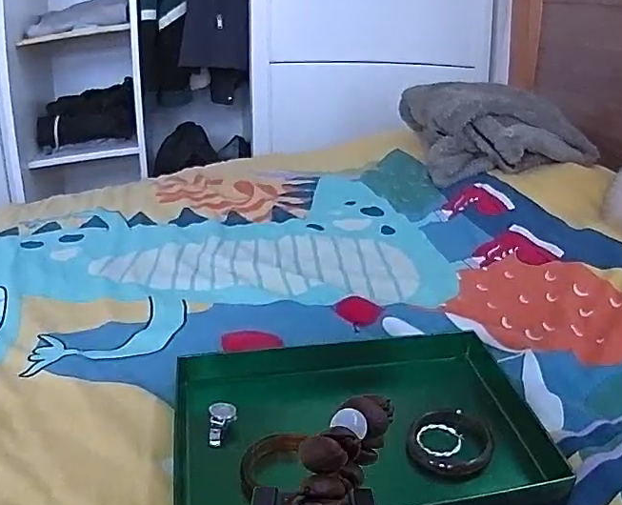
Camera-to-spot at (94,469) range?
437 millimeters
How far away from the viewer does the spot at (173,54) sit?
1624 millimeters
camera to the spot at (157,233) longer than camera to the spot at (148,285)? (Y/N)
Y
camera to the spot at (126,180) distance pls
1848 millimeters
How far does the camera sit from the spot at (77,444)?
463 millimeters
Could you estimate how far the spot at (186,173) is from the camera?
1311 millimeters
